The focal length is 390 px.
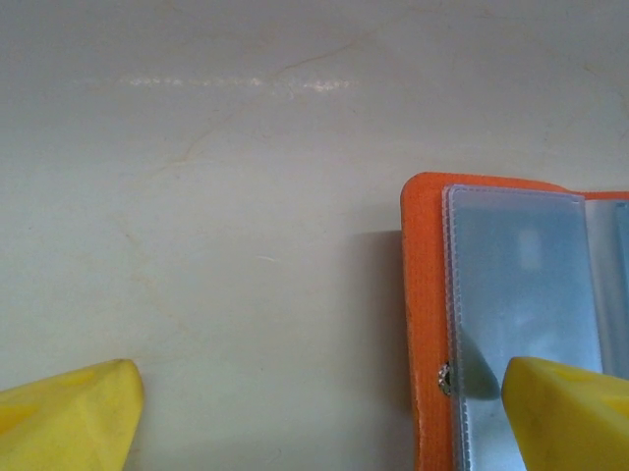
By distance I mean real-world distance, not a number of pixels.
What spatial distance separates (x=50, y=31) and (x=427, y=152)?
0.12 metres

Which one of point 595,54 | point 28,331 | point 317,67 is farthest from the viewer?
point 595,54

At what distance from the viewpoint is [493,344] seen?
3.84 inches

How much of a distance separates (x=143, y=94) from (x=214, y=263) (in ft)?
0.17

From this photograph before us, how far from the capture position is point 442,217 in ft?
0.32

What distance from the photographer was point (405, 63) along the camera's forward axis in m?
0.13

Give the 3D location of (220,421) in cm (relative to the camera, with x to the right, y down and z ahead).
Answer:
(-2.6, 5.1, 10.4)

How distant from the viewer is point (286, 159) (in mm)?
116

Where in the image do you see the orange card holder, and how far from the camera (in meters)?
(425, 294), 0.094 meters

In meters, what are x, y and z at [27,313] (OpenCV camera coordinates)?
(-0.073, 0.020, 0.097)

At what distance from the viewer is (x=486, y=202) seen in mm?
100

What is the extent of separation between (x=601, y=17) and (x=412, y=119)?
0.10m

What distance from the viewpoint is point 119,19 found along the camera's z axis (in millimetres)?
109

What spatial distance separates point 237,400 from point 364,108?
9.5 cm

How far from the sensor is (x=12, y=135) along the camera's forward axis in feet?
0.33

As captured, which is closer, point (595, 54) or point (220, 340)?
point (220, 340)

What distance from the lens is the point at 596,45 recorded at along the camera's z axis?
14.8cm

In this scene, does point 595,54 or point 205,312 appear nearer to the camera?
point 205,312
